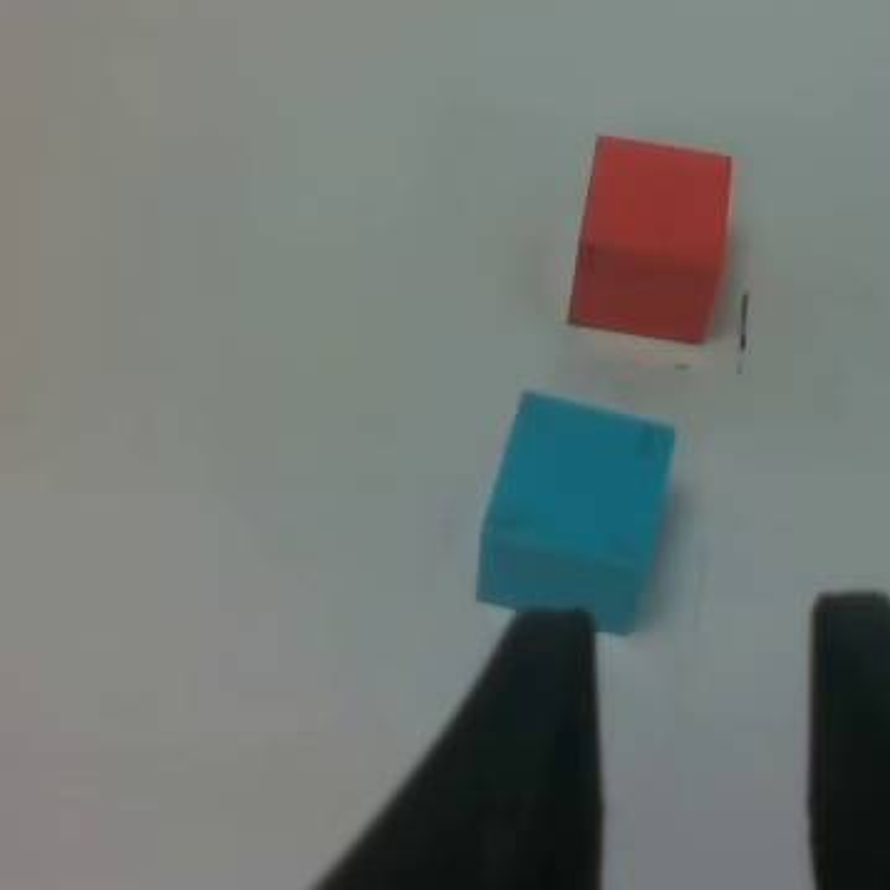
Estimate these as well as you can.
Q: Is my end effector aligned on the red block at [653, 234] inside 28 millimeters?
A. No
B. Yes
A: A.
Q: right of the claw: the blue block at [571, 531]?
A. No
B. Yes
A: A.
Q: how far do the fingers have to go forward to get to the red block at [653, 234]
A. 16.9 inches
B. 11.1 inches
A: B.
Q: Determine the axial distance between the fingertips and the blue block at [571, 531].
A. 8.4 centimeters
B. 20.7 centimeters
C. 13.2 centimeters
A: B.
